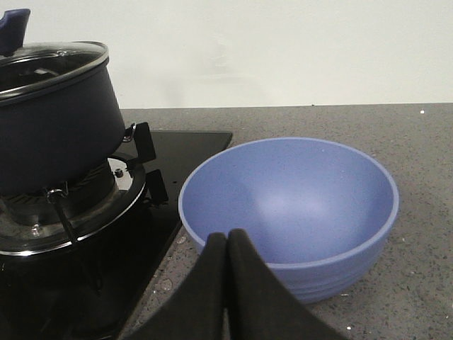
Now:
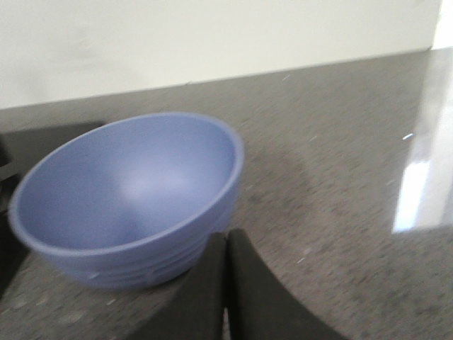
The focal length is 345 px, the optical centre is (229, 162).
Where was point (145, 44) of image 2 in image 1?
[278, 65]
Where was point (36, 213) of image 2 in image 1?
[191, 211]
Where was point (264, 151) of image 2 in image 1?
[400, 188]
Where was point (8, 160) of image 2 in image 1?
[155, 156]
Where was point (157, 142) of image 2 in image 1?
[296, 162]
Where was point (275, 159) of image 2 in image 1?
[414, 198]
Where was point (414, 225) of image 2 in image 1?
out of view
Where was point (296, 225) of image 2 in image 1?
[441, 277]
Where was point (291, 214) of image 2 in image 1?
[435, 263]
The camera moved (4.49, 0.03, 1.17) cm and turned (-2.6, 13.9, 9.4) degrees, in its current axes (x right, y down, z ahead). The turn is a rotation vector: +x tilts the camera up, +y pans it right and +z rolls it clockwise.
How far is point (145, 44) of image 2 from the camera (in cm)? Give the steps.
In image 1: (278, 65)
Lens distortion: small
With the camera's turn undone = (278, 65) rotated by (2.6, -13.9, -9.4) degrees = (176, 48)
Shift in x = 176 − 145 = 31 px
Pixels from centre = 176 − 229 = -53 px
Depth = (focal length × move right − pixels from centre × move ahead) ÷ shift = (345 × 4.49 − (-53) × 1.17) ÷ 31 = (1549.05 − (-62.01)) ÷ 31 = 1611.06 ÷ 31 = 52.0 cm
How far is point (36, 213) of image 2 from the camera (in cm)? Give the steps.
In image 1: (191, 211)
Lens distortion: small
With the camera's turn undone = (191, 211) rotated by (2.6, -13.9, -9.4) degrees = (111, 210)
Shift in x = 111 − 36 = 75 px
Pixels from centre = 111 − 229 = -118 px
Depth = (focal length × move right − pixels from centre × move ahead) ÷ shift = (345 × 4.49 − (-118) × 1.17) ÷ 75 = (1549.05 − (-138.06)) ÷ 75 = 1687.11 ÷ 75 = 22.5 cm
